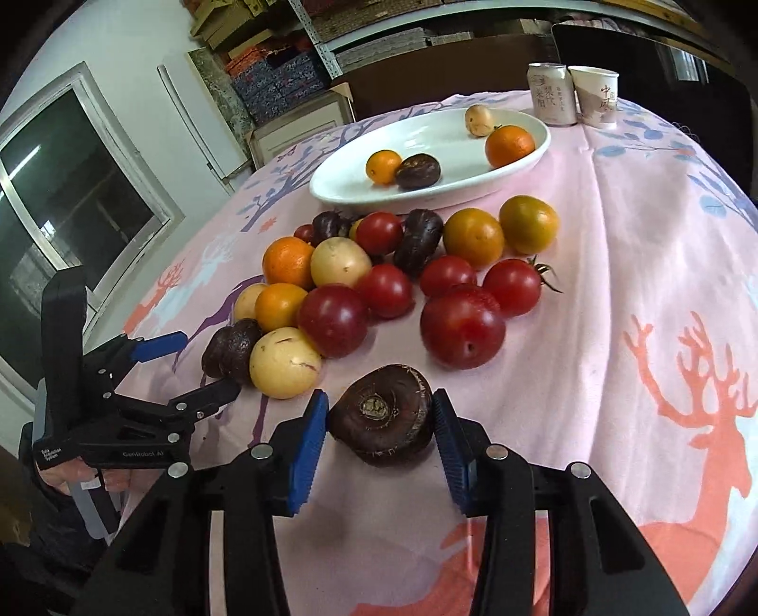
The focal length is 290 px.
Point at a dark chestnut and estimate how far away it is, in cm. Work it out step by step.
Position in the image: (383, 418)
Opposite edges: (356, 454), (422, 375)
Size in pixels = √((422 - 356)² + (454 - 375)²) = 103 px
Physical size ≈ 4.1 cm
Depth = focal length × physical size / size in pixels = 290 × 4.1 / 103 = 11.5 cm
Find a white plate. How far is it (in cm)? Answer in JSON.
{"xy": [340, 182], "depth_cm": 30.3}
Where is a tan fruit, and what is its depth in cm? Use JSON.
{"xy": [285, 366], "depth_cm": 14.9}
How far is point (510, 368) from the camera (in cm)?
12.5
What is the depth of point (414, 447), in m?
0.104
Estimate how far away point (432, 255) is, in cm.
17.0
